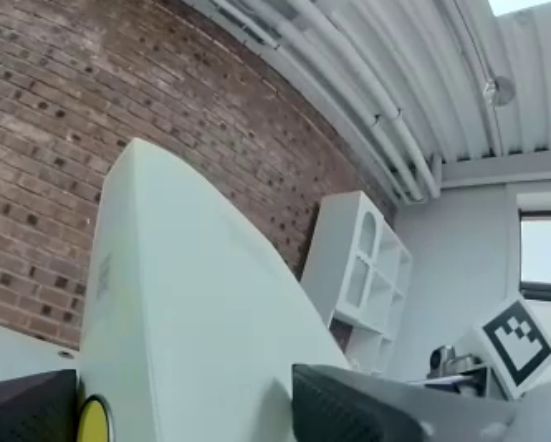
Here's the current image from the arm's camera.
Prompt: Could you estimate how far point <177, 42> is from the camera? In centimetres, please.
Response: 108.2 centimetres, roughly.

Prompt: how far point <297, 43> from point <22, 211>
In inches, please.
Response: Looks like 62.1 inches.

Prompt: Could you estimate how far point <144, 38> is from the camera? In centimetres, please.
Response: The camera is 95.8 centimetres from point <144, 38>.

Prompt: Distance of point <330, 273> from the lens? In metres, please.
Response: Its depth is about 1.324 metres.

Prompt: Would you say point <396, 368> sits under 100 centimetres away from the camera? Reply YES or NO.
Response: NO

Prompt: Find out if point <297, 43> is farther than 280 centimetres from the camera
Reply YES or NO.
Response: NO

